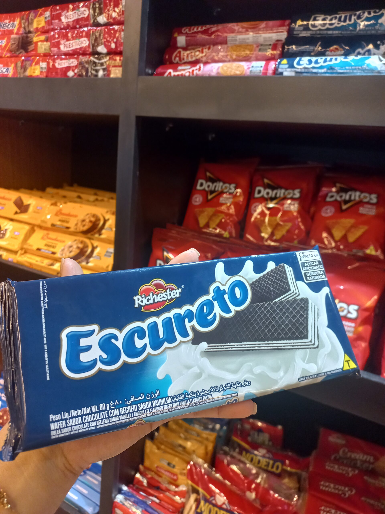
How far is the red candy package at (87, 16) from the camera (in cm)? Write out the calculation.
Opposite edges: (50, 16), (124, 10)
Real size ≈ 12.4 cm
Size in pixels = √((124 − 50)² + (16 − 10)²) = 74 px
Focal length ≈ 370 px
Distance from the camera = focal length × real size / size in pixels = 370 × 12.4 / 74 = 62.0 cm
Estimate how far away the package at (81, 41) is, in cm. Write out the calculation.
Opposite edges: (50, 44), (123, 38)
Real size ≈ 12.4 cm
Size in pixels = √((123 − 50)² + (44 − 38)²) = 73 px
Distance from the camera = focal length × real size / size in pixels = 370 × 12.4 / 73 = 62.8 cm
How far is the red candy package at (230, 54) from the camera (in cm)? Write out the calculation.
Opposite edges: (163, 55), (282, 51)
Real size ≈ 17.9 cm
Size in pixels = √((282 − 163)² + (55 − 51)²) = 119 px
Distance from the camera = focal length × real size / size in pixels = 370 × 17.9 / 119 = 55.7 cm
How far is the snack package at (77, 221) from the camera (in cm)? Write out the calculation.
Opposite edges: (46, 210), (115, 227)
Real size ≈ 16.1 cm
Size in pixels = √((115 − 46)² + (227 − 210)²) = 71 px
Distance from the camera = focal length × real size / size in pixels = 370 × 16.1 / 71 = 83.9 cm
